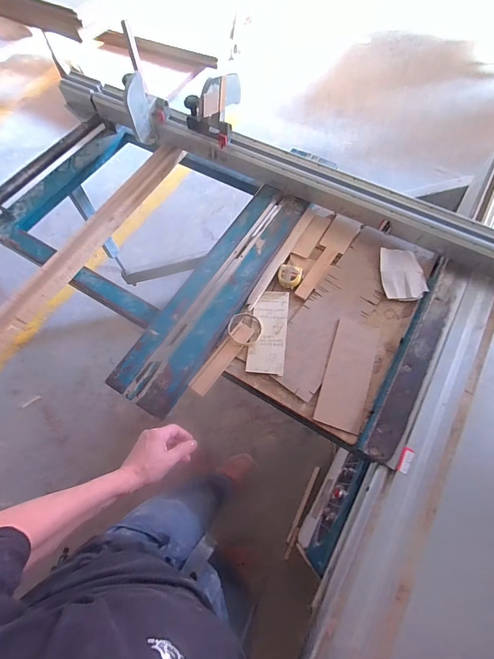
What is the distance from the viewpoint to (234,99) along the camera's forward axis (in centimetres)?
83.9

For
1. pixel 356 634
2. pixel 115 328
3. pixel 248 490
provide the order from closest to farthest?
pixel 356 634
pixel 248 490
pixel 115 328

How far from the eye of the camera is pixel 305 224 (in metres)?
0.83

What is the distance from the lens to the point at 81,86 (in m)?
1.01

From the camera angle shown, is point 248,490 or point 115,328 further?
point 115,328

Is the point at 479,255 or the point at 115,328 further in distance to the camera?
the point at 115,328

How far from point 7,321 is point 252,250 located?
59.0cm

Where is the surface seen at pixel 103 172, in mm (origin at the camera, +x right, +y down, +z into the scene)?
(-918, -1003, 2044)

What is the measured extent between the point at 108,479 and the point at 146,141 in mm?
887

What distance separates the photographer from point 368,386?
0.67 metres

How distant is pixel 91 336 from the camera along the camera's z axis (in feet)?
4.76

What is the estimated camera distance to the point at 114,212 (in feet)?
2.84

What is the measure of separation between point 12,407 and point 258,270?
1291 mm

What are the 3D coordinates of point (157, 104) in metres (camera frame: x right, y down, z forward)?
(-0.250, -0.628, 0.892)

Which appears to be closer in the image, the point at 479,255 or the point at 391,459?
the point at 391,459

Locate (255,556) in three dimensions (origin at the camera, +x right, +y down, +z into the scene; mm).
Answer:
(29, 824, 1161)

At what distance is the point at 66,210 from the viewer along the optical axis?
187.9cm

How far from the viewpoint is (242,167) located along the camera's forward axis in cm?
88.5

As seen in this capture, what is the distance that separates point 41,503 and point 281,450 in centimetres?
105.9

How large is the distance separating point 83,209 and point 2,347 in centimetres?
59.3

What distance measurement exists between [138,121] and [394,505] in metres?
1.08

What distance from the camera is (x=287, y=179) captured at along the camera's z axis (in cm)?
84.3

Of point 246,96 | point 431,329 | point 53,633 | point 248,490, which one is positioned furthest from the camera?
point 246,96
